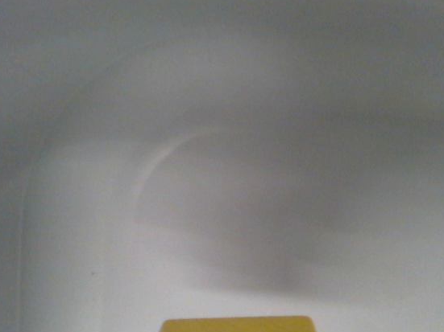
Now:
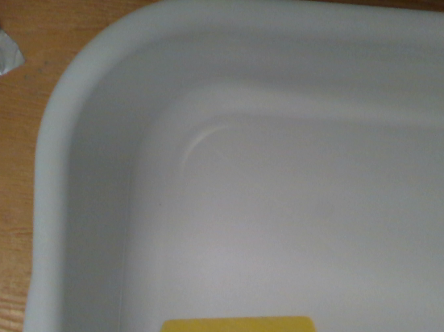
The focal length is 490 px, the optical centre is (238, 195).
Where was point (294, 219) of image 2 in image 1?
[341, 301]
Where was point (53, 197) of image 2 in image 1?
out of view
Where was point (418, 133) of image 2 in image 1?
out of view
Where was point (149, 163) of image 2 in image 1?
[71, 199]
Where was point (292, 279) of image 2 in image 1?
out of view
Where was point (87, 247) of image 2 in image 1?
out of view
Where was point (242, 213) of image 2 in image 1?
[246, 290]
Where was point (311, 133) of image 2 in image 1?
[375, 144]
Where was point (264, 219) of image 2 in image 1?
[286, 300]
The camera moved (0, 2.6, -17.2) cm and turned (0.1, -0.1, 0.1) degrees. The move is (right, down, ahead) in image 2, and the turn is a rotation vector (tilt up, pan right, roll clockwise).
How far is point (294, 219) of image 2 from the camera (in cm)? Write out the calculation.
Same point in image 1: (341, 301)
Lens distortion: small
Without the rotation = (341, 301) rotated by (-0.1, 0.1, -0.1) degrees = (342, 302)
Shift in y = 302 − 219 = 83 px
Pixels from centre = 302 − 195 = 107 px
Depth = (focal length × move down − pixels from centre × move ahead) ÷ shift = (490 × 2.6 − 107 × (-17.2)) ÷ 83 = (1274 − (-1840.4)) ÷ 83 = 3114.4 ÷ 83 = 37.5 cm
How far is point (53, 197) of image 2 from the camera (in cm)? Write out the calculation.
Same point in image 1: out of view, so can't triangulate
Depth ≈ 26.0 cm
